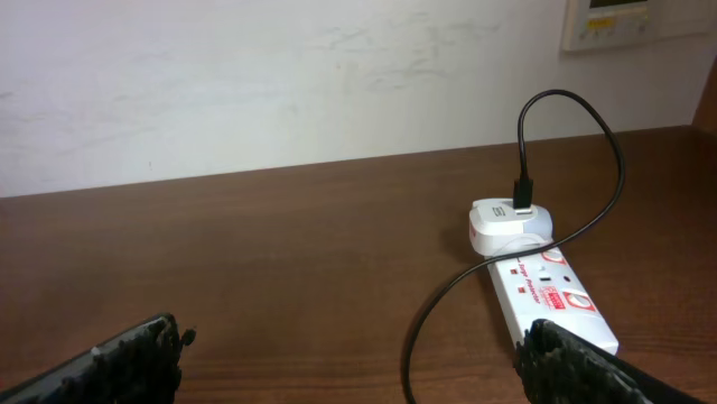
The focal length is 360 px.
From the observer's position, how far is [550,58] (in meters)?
0.545

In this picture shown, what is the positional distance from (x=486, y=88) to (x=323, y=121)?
0.263 meters

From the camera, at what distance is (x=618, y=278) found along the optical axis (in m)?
0.323

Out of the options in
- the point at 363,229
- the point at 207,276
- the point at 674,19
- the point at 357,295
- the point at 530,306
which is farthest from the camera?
the point at 674,19

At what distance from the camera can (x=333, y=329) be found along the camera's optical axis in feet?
1.019

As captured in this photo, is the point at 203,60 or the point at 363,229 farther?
the point at 203,60

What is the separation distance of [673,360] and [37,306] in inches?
22.49

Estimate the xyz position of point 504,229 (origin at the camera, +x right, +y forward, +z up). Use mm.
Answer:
(131, 319, -25)

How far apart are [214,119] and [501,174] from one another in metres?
0.452

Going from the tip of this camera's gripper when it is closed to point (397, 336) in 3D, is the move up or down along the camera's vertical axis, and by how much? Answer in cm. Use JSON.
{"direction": "down", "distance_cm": 7.6}

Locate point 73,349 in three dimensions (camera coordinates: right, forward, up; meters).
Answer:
(-0.252, 0.322, -0.133)

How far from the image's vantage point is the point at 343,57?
544 mm

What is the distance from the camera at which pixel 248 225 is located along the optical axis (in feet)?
1.562

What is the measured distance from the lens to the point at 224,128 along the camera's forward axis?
595 millimetres

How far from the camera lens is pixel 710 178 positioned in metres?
0.447

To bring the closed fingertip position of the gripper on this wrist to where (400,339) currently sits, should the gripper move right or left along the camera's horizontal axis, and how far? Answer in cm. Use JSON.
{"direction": "right", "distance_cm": 3.7}

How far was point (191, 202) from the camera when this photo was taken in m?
0.551

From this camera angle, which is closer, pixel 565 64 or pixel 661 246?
pixel 661 246

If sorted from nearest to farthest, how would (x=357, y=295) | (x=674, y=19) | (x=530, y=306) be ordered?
(x=530, y=306) → (x=357, y=295) → (x=674, y=19)

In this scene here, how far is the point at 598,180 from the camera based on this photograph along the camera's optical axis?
0.474m

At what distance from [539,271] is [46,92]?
0.727 meters

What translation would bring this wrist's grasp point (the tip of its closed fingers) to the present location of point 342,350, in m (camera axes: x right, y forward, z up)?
(-0.010, 0.196, -0.085)

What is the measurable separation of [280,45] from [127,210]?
0.342 metres

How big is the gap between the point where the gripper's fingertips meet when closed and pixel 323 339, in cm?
22.4

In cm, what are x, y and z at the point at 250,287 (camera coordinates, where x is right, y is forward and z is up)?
(-10.7, 36.9, -8.8)

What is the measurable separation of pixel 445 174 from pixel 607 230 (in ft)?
0.714

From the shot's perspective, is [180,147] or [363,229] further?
[180,147]
